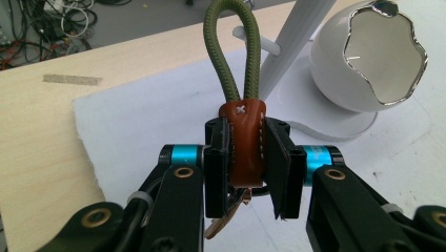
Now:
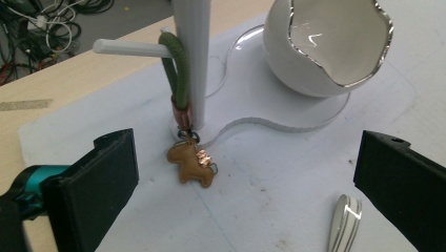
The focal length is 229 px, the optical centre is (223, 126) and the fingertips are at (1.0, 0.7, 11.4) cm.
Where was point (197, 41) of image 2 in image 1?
[292, 48]
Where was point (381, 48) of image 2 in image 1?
[415, 76]
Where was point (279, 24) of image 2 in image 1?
[331, 41]
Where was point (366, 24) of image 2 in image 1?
[402, 53]
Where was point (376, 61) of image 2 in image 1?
[408, 87]
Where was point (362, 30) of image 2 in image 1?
[397, 58]
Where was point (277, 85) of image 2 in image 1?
[314, 96]
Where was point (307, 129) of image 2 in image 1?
[339, 139]
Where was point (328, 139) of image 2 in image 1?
[356, 151]
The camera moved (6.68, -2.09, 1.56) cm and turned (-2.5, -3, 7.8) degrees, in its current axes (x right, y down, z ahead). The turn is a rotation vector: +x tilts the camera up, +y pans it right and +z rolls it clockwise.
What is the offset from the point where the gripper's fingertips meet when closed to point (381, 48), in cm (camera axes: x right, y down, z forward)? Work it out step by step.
Match in image 1: (415, 76)
Lens distortion: small
Without the rotation = (415, 76) rotated by (2.5, 3, -7.8) degrees = (429, 35)
Parallax in x = 429 - 381 = 48 px
Pixels from centre = 429 - 223 = 206 px
Depth = (focal length * move right - pixels from centre * move ahead) / parallax = (229 * 6.68 - 206 * 1.56) / 48 = (1529.72 - 321.36) / 48 = 1208.36 / 48 = 25.2 cm
Right of the camera: about 17.6 cm
Down from the camera: about -8.6 cm
Offset = (right, down, depth) - fingertips = (17.6, -8.6, 25.2) - (1.0, 0.7, 11.4) = (16.6, -9.3, 13.8) cm
Between the fingers? no
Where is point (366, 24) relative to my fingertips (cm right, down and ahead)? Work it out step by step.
Match in image 1: (402, 53)
Lens distortion: small
Without the rotation = (402, 53) rotated by (2.5, 3, -7.8) degrees = (412, 12)
Parallax in x = 412 - 366 = 46 px
Pixels from centre = 412 - 223 = 189 px
Depth = (focal length * move right - pixels from centre * move ahead) / parallax = (229 * 6.68 - 189 * 1.56) / 46 = (1529.72 - 294.84) / 46 = 1234.88 / 46 = 26.8 cm
Right of the camera: about 17.0 cm
Down from the camera: about -12.0 cm
Offset = (right, down, depth) - fingertips = (17.0, -12.0, 26.8) - (1.0, 0.7, 11.4) = (16.0, -12.7, 15.4) cm
Between the fingers? no
